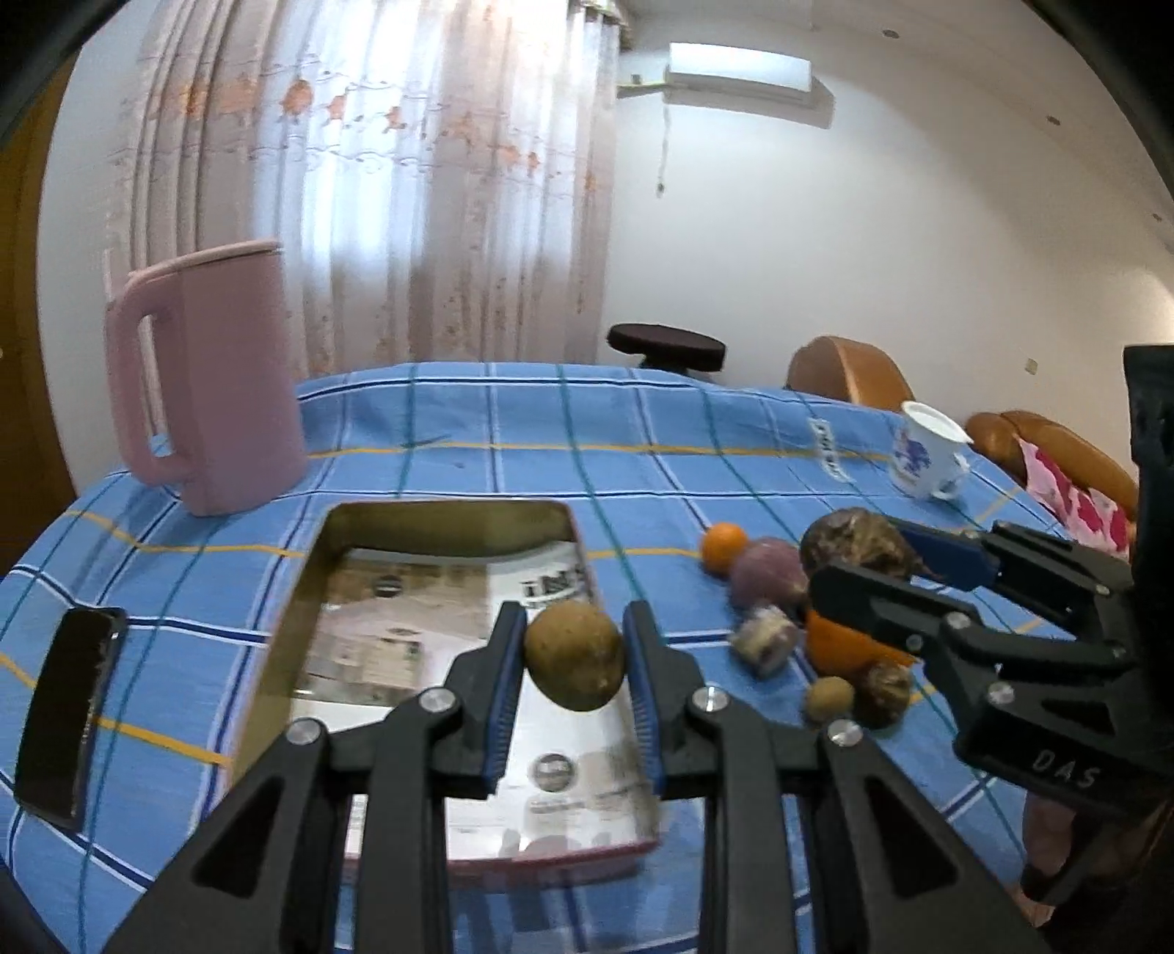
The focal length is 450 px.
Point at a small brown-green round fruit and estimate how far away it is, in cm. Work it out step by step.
Position in the image: (572, 641)
Edge pixels: (540, 690), (611, 620)
Apparent size = √((611 − 540)² + (690 − 620)²) = 100 px
True size ≈ 2.5 cm
Distance = focal length × true size / apparent size = 450 × 2.5 / 100 = 11.2 cm
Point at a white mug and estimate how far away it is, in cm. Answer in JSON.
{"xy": [927, 465], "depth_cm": 41.4}
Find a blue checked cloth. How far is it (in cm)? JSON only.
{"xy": [650, 455], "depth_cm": 43.6}
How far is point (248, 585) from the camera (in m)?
0.229
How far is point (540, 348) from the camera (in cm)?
208.6
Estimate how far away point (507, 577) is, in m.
0.268
